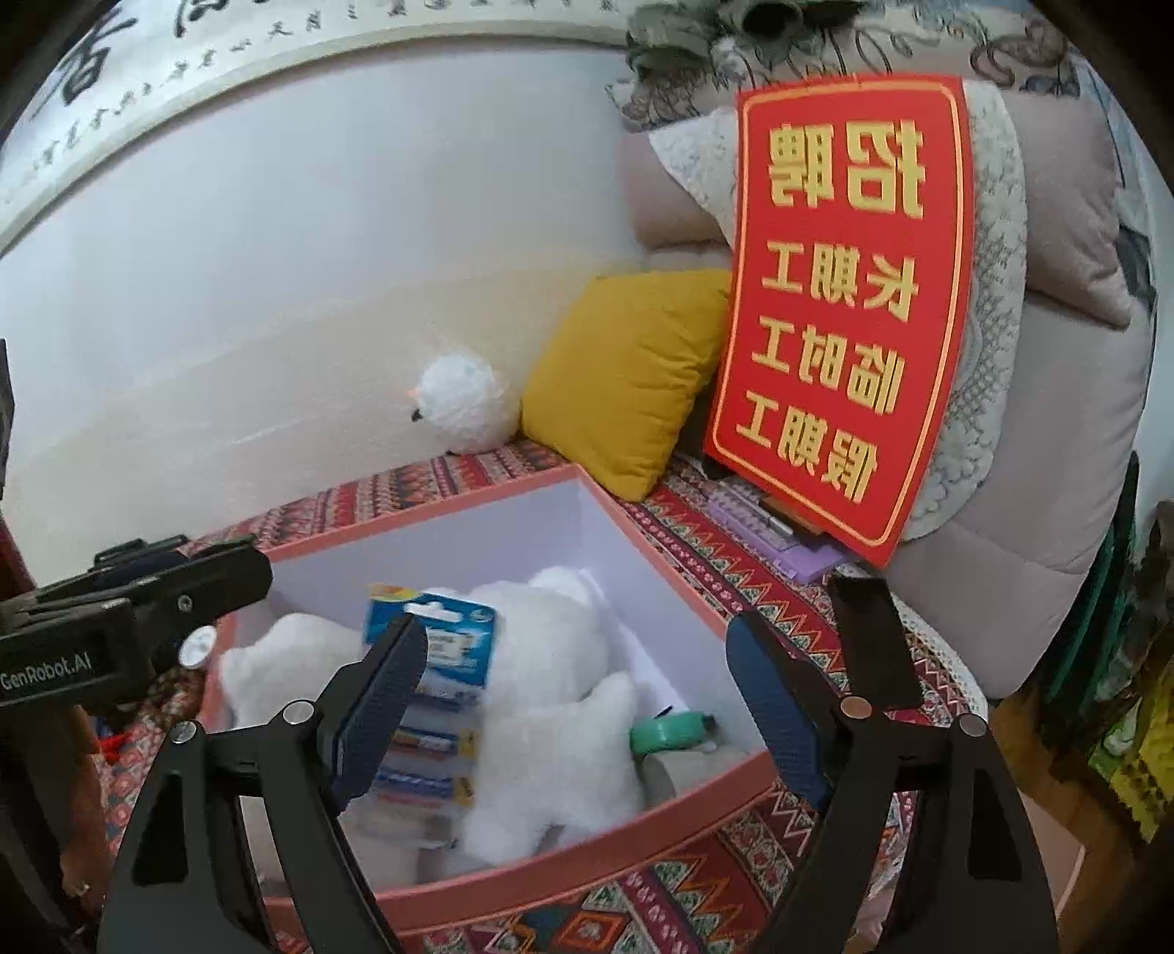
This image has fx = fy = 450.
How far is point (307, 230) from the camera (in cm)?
60.0
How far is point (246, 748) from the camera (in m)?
0.056
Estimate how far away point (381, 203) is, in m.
0.638
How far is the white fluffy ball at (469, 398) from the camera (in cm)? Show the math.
Actual span ≈ 16.1 cm
Endpoints: (438, 436), (494, 370)
Span in pixels = sqrt((494 - 438)^2 + (436 - 370)^2) = 87 px
Distance = focal length * actual span / span in pixels = 450 * 16.1 / 87 = 83.3 cm
